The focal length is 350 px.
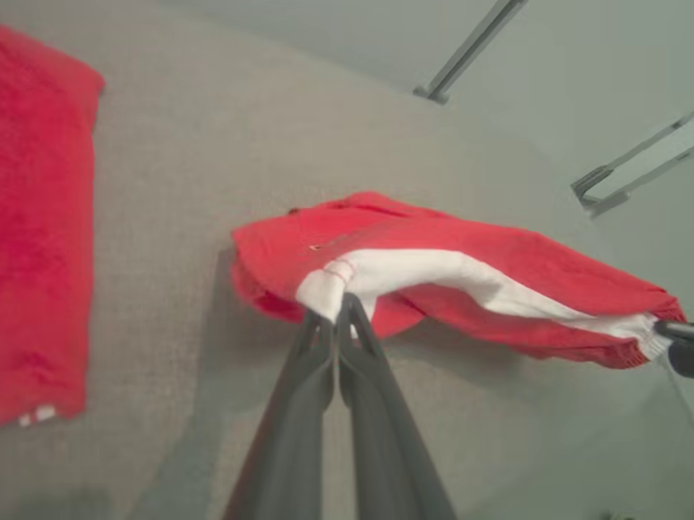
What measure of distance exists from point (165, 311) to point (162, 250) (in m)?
0.04

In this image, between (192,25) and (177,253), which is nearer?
(177,253)

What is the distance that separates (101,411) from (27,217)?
10.0 centimetres

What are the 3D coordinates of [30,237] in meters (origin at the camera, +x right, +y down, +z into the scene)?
(-0.149, -0.011, 0.160)

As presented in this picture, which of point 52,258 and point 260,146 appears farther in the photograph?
point 260,146

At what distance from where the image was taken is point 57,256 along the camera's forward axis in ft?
0.54

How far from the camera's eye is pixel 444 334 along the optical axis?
1.051ft

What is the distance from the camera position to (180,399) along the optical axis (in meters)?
0.18

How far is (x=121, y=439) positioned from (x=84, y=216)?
11.6cm

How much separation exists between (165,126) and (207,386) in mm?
182

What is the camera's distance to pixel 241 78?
1.047 feet

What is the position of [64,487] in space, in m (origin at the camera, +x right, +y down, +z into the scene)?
(-0.125, 0.101, 0.144)

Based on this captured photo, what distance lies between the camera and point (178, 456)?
6.80 inches

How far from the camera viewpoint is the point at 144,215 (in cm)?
21.2

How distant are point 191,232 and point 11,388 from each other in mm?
119

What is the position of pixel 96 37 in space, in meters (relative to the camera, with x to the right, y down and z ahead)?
(-0.184, -0.164, 0.254)

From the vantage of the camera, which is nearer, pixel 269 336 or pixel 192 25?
pixel 269 336

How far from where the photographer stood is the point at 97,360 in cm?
16.9

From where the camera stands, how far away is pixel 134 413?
6.65 inches

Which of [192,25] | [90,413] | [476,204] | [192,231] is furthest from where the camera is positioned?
[476,204]

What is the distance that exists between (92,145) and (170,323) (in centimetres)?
11.6

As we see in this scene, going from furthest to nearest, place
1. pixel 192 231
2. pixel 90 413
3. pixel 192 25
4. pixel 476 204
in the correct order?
pixel 476 204 → pixel 192 25 → pixel 192 231 → pixel 90 413

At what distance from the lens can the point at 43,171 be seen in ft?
0.58
